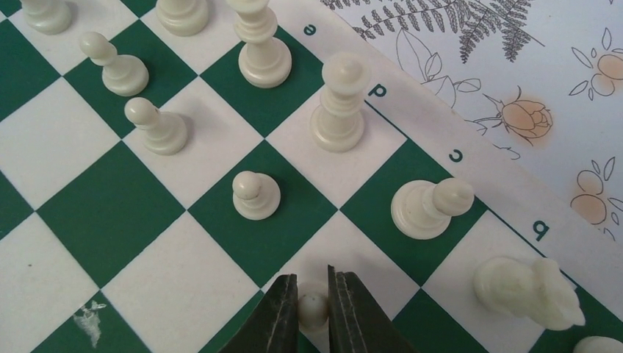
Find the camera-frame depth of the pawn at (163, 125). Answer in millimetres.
103 millimetres

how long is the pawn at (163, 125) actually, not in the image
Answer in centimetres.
2.3 centimetres

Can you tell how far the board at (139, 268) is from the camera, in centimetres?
10.4 centimetres

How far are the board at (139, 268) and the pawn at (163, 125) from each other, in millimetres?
48 millimetres

